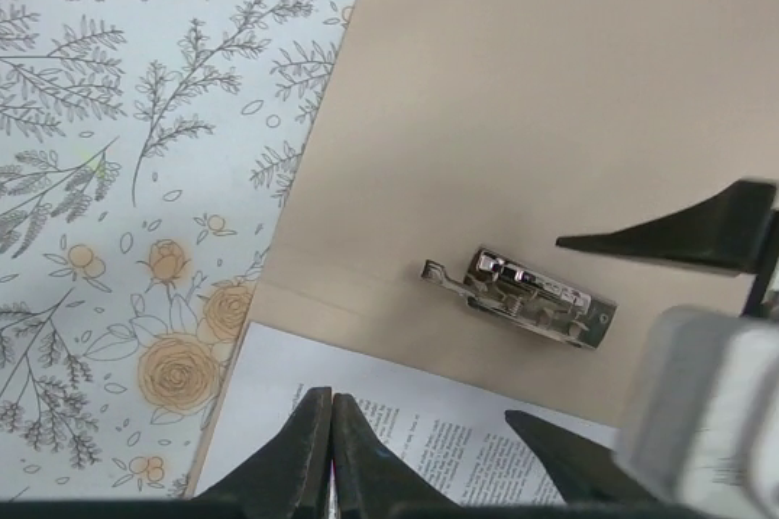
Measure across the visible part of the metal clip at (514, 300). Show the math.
Actual size: about 2.9 cm
Opposite edges: (507, 319), (528, 268)
Size in pixels = sqrt((528 - 507)^2 + (319 - 268)^2) = 55 px
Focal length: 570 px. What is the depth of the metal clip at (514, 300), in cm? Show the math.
Depth = focal length * actual size / size in pixels = 570 * 2.9 / 55 = 30.1 cm
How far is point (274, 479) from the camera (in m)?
0.087
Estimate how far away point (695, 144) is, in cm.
32.4
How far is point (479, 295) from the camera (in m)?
0.305
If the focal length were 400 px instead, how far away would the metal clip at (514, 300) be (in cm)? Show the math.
Depth = focal length * actual size / size in pixels = 400 * 2.9 / 55 = 21.1 cm
